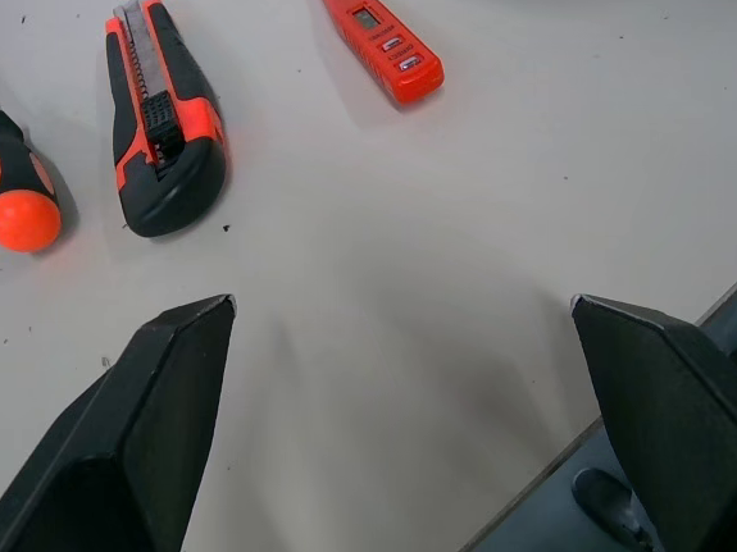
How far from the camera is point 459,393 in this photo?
0.351 feet

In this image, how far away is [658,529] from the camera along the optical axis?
7.3 centimetres

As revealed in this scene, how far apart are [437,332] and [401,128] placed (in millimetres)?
69

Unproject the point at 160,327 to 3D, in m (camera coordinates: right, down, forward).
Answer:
(-0.032, 0.008, 0.076)

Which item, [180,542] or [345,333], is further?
[345,333]

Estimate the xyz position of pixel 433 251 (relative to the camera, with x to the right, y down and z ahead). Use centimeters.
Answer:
(1.6, -0.6, 12.6)

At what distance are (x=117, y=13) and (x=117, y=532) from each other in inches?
9.17

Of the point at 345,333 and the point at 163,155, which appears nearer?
the point at 345,333

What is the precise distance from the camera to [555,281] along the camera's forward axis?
0.114 m

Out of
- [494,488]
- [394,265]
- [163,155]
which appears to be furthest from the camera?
[163,155]

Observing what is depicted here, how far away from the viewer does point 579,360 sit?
0.346 ft

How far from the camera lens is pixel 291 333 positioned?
4.85 inches

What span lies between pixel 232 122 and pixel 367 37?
0.176ft

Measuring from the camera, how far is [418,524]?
0.097 meters

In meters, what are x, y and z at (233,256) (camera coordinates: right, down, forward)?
(-0.038, -0.005, 0.144)

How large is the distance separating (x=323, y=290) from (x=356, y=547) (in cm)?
5.9

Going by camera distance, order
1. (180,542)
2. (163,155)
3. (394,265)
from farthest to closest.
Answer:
(163,155) → (394,265) → (180,542)

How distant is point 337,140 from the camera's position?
0.158m

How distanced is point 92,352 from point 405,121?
0.369ft

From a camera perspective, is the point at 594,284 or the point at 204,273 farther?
the point at 204,273

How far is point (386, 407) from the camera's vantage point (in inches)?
4.28

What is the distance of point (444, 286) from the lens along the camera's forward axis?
4.73 inches

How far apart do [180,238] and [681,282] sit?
133mm
